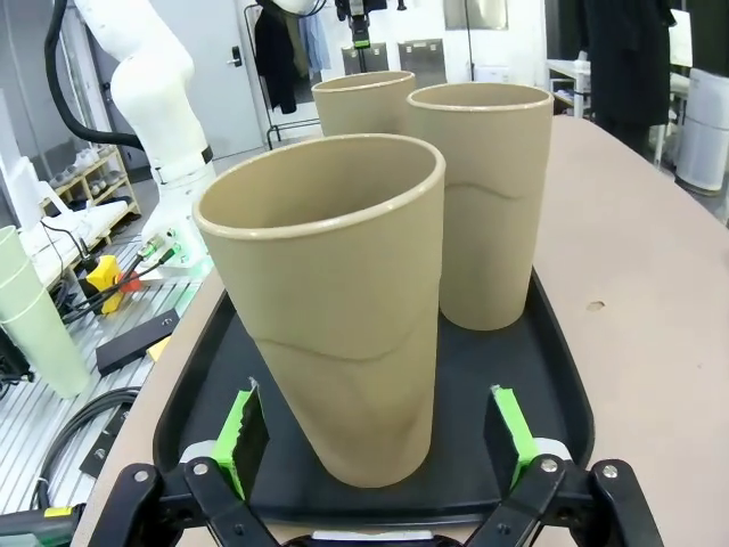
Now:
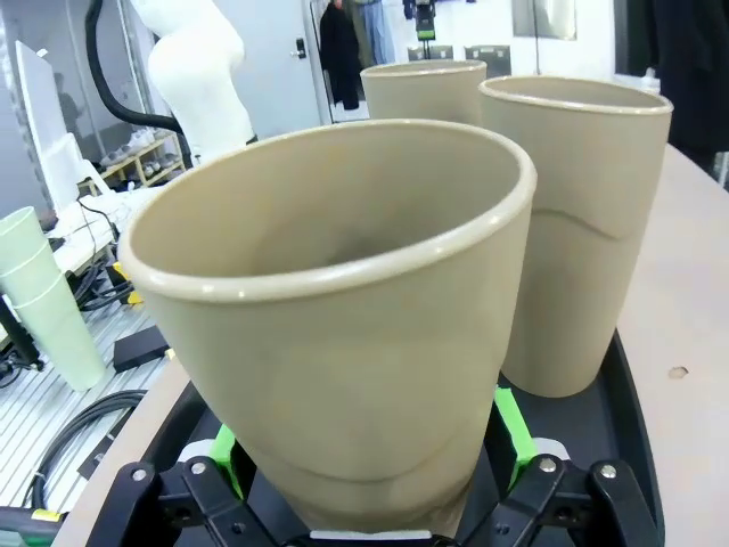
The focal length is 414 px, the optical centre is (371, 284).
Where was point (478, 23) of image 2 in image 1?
[411, 21]
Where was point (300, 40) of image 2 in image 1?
[235, 48]
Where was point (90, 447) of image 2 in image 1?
[88, 446]
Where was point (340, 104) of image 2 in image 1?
[277, 108]
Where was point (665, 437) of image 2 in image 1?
[588, 354]
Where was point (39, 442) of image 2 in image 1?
[35, 451]
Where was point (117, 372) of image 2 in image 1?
[102, 375]
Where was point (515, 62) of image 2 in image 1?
[448, 54]
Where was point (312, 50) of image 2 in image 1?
[248, 57]
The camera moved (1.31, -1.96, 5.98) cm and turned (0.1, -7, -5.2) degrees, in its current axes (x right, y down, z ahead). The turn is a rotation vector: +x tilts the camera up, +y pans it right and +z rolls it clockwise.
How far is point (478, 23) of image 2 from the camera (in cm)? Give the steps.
In image 1: (411, 21)
Lens distortion: too large to triangulate
Estimated depth ≈ 302.5 cm
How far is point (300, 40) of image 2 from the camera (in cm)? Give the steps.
In image 1: (235, 48)
Lens distortion: too large to triangulate
Estimated depth ≈ 334.2 cm
